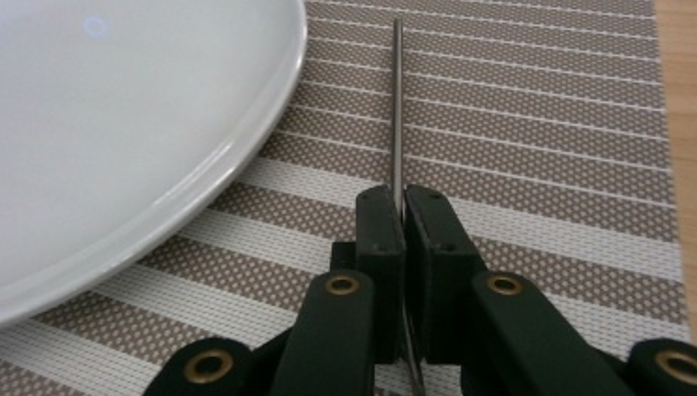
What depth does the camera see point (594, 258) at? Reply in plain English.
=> The range from the camera to point (594, 258) is 4.2 inches.
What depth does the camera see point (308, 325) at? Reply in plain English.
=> The range from the camera to point (308, 325) is 2.4 inches.
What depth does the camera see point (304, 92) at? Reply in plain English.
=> The range from the camera to point (304, 92) is 6.0 inches.
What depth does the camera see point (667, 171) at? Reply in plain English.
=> The range from the camera to point (667, 171) is 4.6 inches.
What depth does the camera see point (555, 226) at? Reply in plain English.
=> The range from the camera to point (555, 226) is 4.4 inches.
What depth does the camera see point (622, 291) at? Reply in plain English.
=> The range from the camera to point (622, 291) is 4.0 inches.
